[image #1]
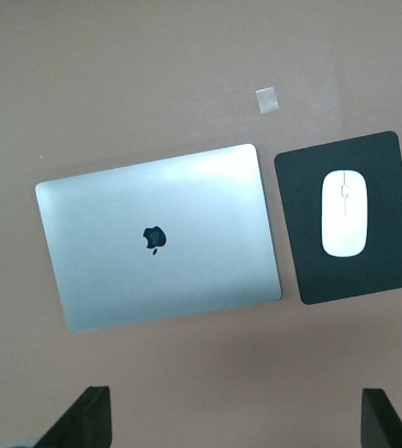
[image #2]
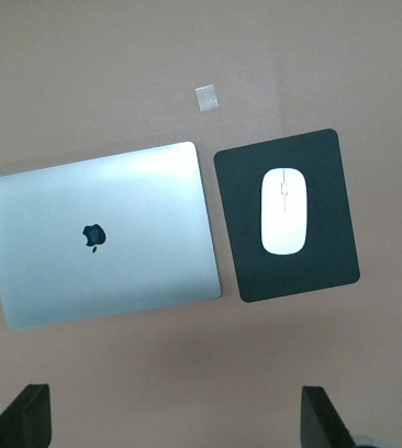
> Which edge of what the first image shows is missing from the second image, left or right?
left
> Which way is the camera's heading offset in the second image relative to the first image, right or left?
right
